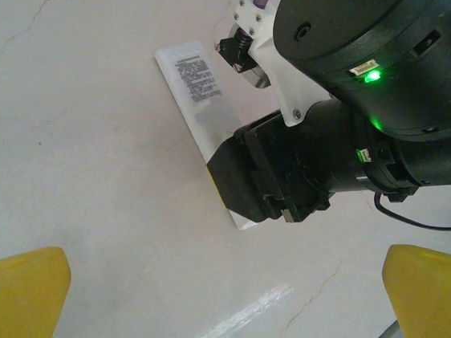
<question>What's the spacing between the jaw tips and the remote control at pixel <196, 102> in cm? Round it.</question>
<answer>20cm</answer>
